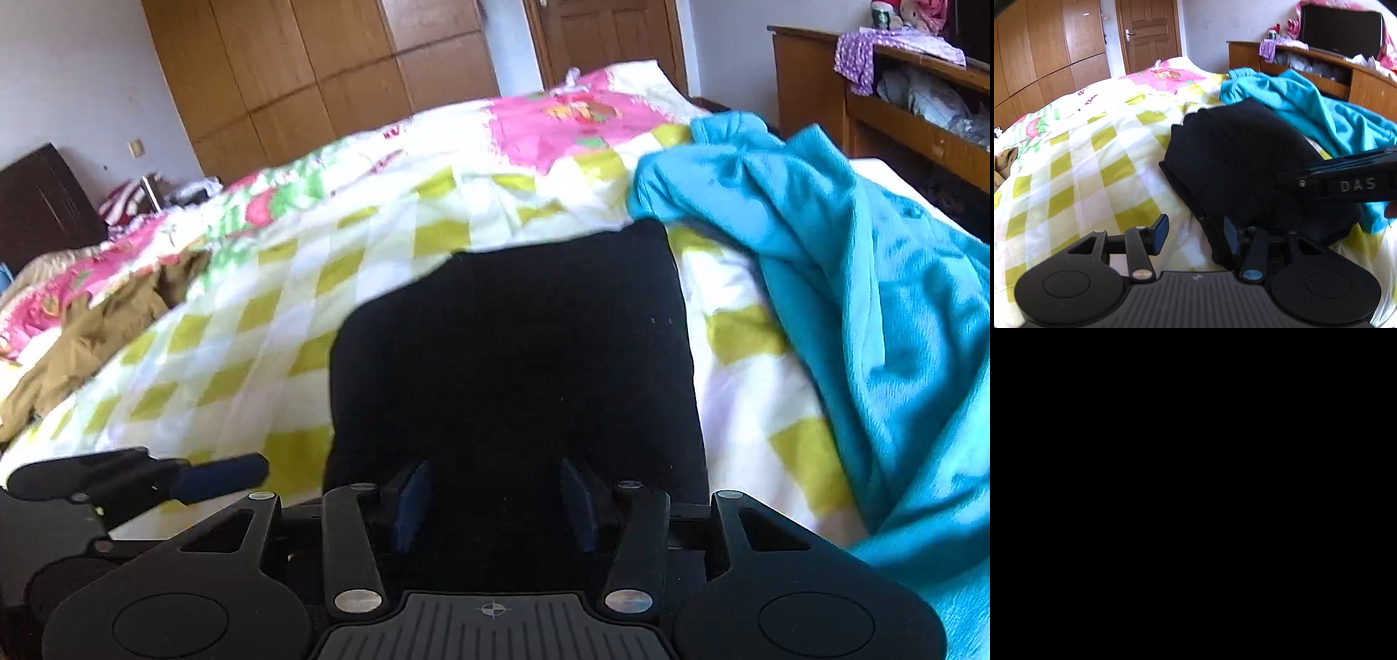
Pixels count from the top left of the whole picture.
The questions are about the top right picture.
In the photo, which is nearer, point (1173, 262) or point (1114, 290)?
point (1114, 290)

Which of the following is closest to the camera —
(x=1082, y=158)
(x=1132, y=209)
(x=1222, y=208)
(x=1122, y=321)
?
(x=1122, y=321)

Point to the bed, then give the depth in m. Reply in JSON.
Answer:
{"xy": [1077, 156], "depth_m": 0.320}

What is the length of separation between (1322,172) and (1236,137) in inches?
4.81

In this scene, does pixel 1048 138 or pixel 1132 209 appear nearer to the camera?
pixel 1132 209

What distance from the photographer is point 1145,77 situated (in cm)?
73.2

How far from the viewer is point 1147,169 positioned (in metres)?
0.27

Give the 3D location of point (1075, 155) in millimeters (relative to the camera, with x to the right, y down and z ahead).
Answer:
(-247, -42, 324)

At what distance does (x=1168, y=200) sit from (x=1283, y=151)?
148 mm

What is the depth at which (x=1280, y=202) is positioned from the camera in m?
0.16

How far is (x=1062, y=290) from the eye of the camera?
0.140 feet

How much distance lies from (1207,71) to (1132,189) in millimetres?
2548

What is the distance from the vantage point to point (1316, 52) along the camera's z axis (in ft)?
2.15

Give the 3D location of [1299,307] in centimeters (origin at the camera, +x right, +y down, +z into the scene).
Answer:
(3.1, 4.0, 4.1)

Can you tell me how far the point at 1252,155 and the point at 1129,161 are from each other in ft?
0.63

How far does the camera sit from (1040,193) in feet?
0.85

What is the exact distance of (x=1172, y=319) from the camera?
0.04 m

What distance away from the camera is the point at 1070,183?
10.69 inches
